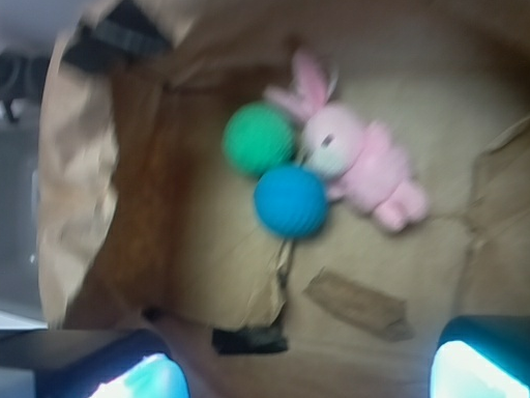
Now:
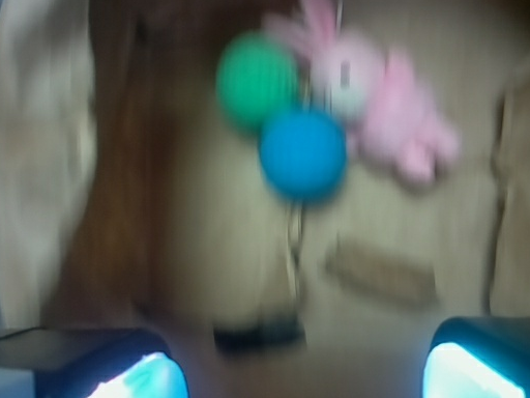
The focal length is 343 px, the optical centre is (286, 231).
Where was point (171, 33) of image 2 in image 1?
[195, 84]
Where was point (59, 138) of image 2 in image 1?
[90, 199]
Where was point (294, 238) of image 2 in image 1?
[282, 266]
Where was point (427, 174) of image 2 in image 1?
[399, 225]
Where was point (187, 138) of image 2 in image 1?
[203, 174]
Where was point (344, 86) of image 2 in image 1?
[325, 149]
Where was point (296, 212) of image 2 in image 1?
[286, 245]
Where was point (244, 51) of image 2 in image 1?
[247, 113]
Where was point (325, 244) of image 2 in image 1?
[310, 274]
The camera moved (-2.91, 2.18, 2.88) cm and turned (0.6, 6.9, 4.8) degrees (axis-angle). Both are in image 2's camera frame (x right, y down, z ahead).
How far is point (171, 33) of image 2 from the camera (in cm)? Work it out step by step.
In image 1: (195, 84)
Lens distortion: too large to triangulate
Depth ≈ 18.1 cm
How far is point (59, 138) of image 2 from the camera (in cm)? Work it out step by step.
In image 1: (90, 199)
Lens distortion: too large to triangulate
Depth ≈ 9.1 cm
